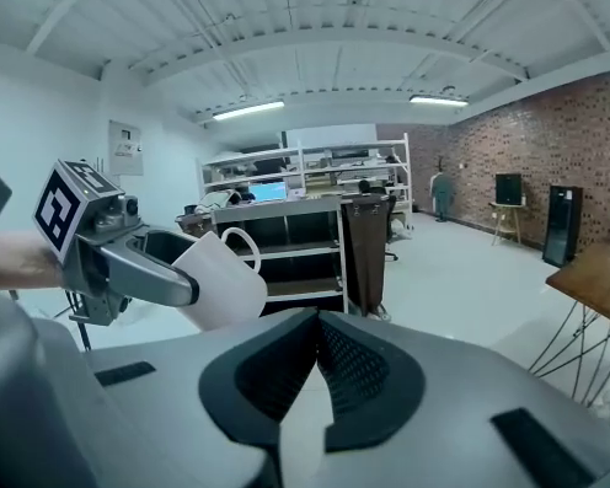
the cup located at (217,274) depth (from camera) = 0.16 m
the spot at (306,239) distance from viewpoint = 1.50 m
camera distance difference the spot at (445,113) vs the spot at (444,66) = 1.38 m
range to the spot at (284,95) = 2.70 m
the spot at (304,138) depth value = 4.63 m
